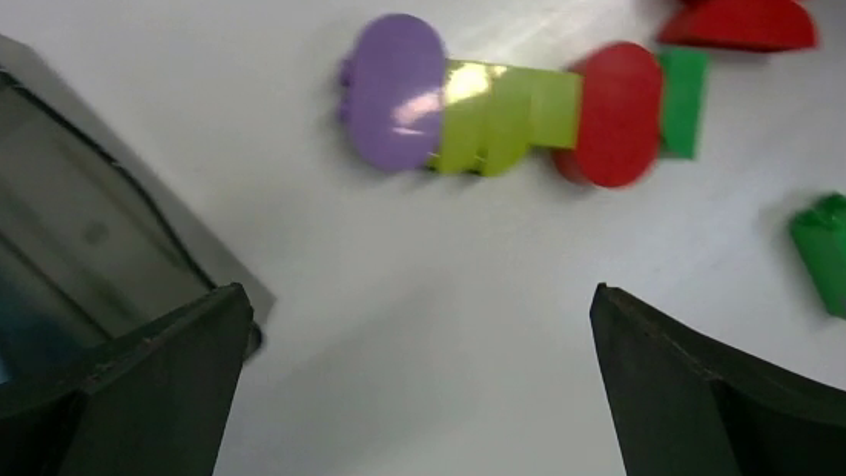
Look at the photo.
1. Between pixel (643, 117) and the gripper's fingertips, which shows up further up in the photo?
Pixel (643, 117).
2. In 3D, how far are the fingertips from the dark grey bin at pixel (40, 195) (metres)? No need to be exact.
About 0.20 metres.
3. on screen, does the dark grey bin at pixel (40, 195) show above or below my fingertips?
Above.
